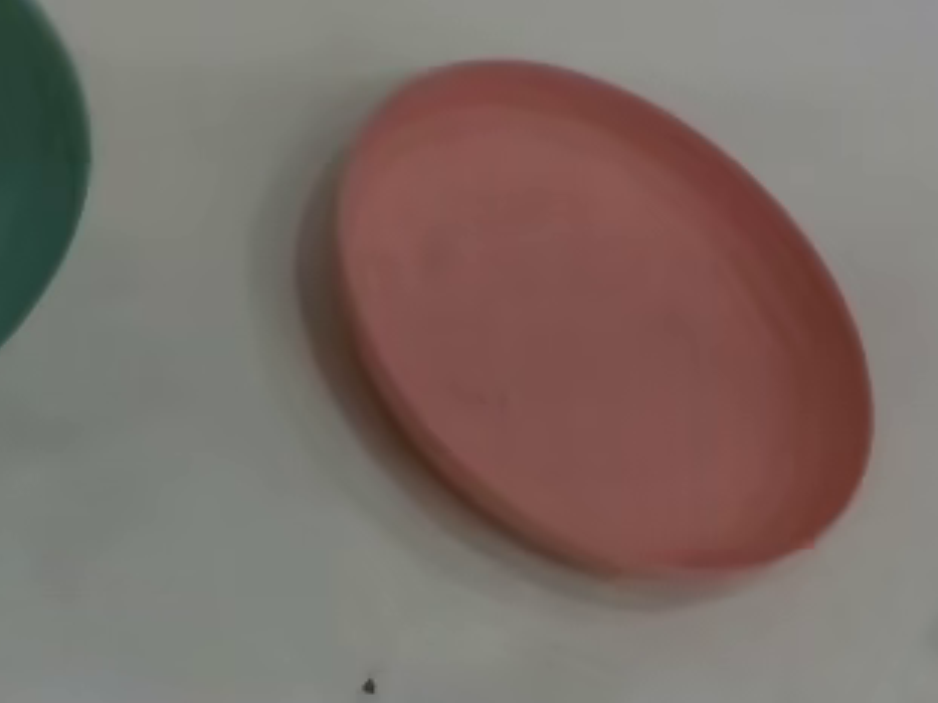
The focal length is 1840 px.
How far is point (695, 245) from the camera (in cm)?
65.4
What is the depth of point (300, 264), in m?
0.579
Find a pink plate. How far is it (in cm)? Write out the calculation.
Location: (601, 327)
Endpoints: (381, 110), (812, 541)
Size in the image = sqrt((812 - 381)**2 + (541 - 110)**2) = 610 px
True size ~ 19.5 cm
Depth = focal length * true size / size in the image = 1840 * 19.5 / 610 = 58.8 cm
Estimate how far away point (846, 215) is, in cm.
70.8
